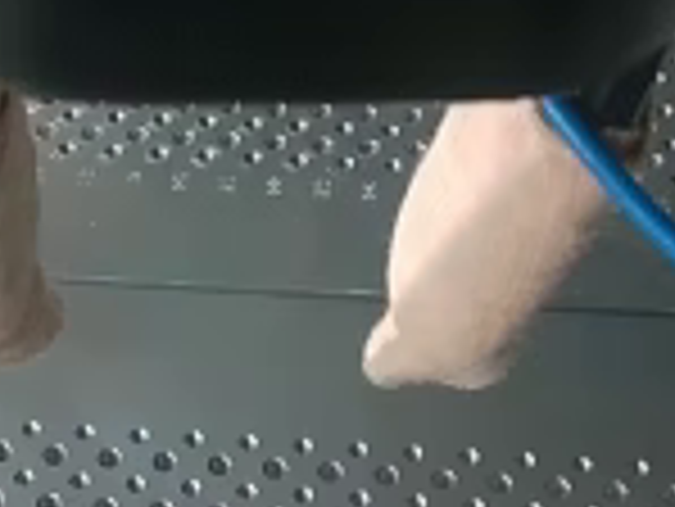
Say the depth of the spot at pixel [52, 237]. In cm, please. Round it.
55
What depth does the camera see the spot at pixel [369, 269] at in cm? Round it.
56
How far off is the spot at pixel [56, 187] from whoever took this picture in cm? Round it.
57
I'm wondering how far the spot at pixel [188, 377] is from the spot at pixel [369, 269]. In cm, please. Round it.
9
Work out how far the spot at pixel [52, 237] is from the spot at pixel [56, 187]. In cm, please. Round it.
3
